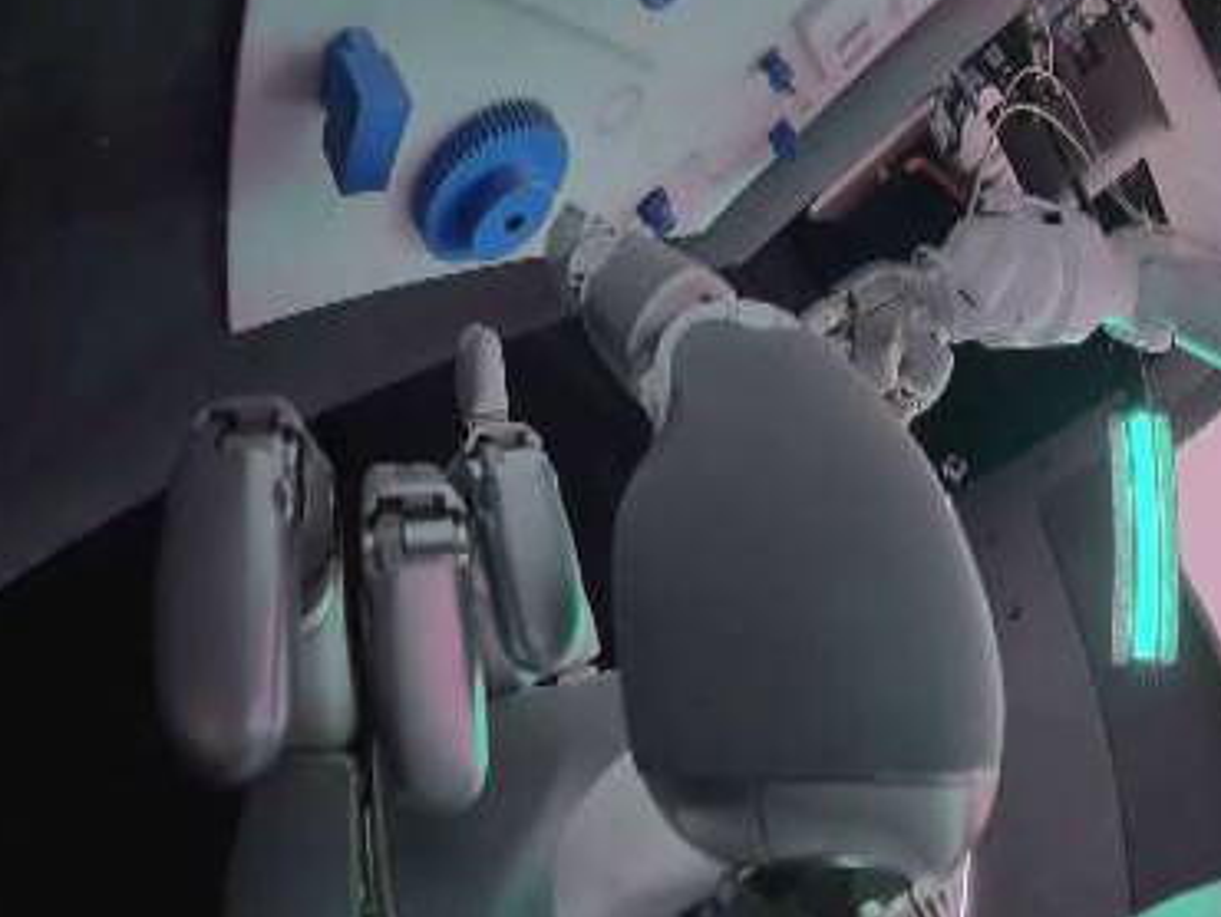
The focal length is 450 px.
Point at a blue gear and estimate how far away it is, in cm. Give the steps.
Pixel: (493, 183)
Edge pixels: (429, 247), (552, 123)
Span in pixels = sqrt((552 - 429)^2 + (247 - 123)^2) = 175 px
Physical span ≈ 5.3 cm
Distance = focal length * physical span / span in pixels = 450 * 5.3 / 175 = 13.6 cm
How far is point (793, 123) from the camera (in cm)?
31.1
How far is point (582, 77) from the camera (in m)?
0.14
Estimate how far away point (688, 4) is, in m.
0.13
